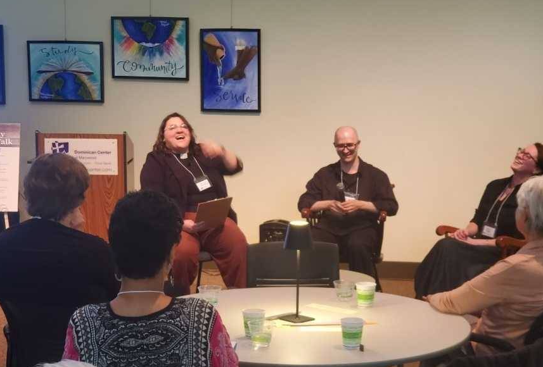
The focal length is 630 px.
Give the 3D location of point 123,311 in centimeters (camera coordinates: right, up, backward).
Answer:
(-38, -33, -162)

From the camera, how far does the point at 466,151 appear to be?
595 centimetres

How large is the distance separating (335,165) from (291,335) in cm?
304

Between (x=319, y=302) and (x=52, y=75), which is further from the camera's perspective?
(x=52, y=75)

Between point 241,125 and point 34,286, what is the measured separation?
4.07 m

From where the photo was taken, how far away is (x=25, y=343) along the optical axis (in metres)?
2.24

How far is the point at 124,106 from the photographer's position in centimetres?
618

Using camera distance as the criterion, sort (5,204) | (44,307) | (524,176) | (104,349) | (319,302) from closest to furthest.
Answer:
1. (104,349)
2. (44,307)
3. (319,302)
4. (524,176)
5. (5,204)

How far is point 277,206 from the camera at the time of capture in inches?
244

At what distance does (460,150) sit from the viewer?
5.95 metres

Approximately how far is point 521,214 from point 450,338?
2.21 ft

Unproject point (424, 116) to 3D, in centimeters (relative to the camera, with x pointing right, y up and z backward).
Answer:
(144, 63, -596)

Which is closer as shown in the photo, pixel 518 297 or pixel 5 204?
pixel 518 297

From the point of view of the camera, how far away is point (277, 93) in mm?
6079

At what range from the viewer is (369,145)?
6040 millimetres

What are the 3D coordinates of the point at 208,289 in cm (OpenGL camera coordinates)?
(-26, -43, -259)

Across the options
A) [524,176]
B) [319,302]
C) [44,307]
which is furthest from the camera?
[524,176]

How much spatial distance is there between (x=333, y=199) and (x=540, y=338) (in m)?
2.98

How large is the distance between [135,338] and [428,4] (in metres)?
5.11

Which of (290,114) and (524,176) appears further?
(290,114)

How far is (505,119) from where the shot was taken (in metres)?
5.89

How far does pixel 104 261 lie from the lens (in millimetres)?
2248

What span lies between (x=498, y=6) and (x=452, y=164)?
152cm
